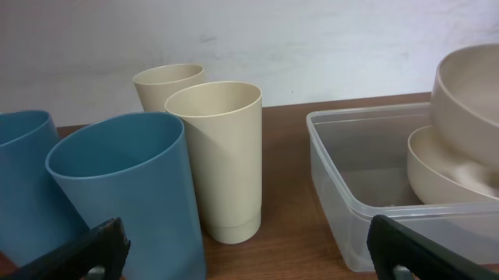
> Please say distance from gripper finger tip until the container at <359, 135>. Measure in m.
0.312
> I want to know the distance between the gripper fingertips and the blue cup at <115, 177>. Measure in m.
0.105
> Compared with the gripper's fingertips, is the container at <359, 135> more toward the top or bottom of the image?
top
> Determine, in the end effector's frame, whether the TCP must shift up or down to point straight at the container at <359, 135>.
down
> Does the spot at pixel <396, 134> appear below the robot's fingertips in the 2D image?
no
